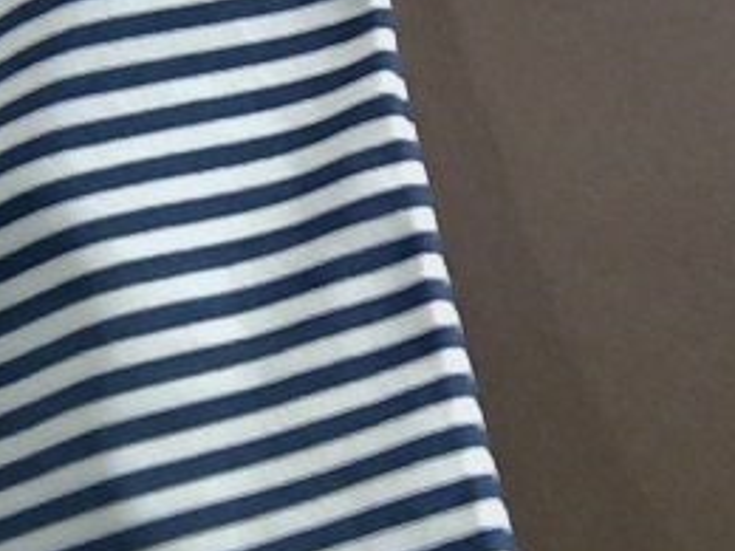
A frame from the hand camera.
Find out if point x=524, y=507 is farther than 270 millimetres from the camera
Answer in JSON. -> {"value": false}
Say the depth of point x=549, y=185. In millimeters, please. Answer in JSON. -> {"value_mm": 169}
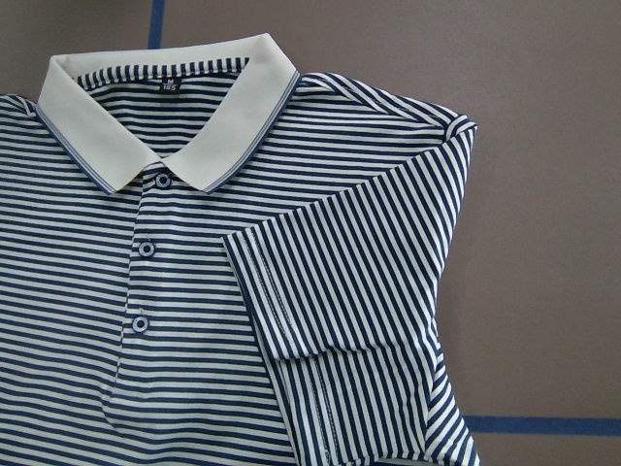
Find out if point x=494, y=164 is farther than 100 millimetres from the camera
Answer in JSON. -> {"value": true}
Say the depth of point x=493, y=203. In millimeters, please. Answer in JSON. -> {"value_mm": 299}
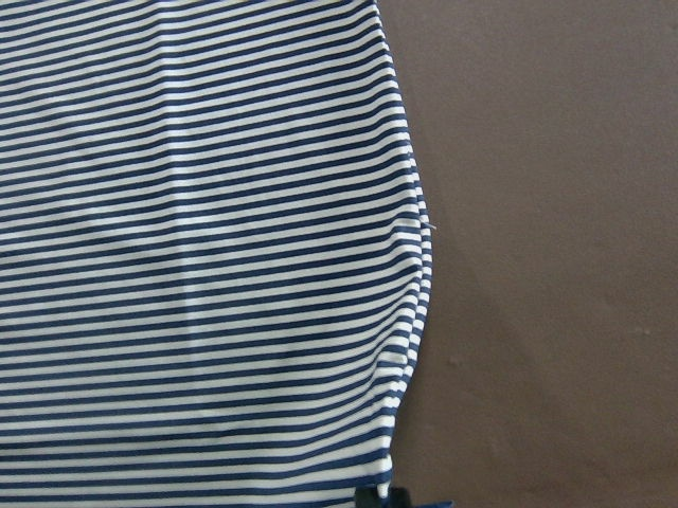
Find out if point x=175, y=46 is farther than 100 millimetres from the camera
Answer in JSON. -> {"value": true}
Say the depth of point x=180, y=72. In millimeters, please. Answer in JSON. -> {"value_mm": 249}
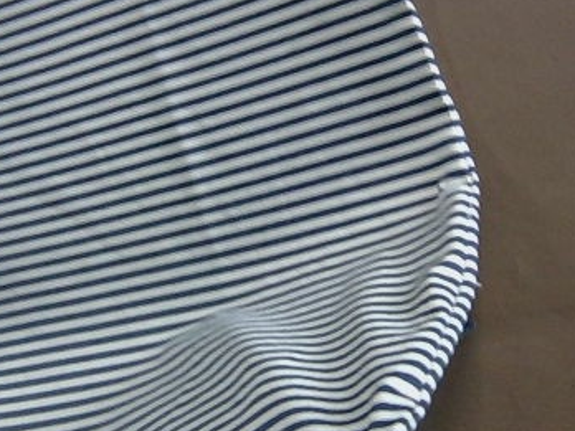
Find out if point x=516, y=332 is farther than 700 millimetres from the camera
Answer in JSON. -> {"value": false}
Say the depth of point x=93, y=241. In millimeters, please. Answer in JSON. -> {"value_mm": 355}
